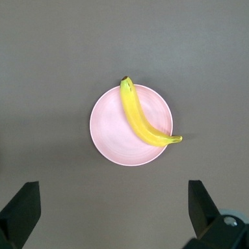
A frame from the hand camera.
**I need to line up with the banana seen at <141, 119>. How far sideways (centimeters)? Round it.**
4 cm right

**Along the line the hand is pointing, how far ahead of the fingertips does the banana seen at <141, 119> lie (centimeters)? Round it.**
roughly 42 cm

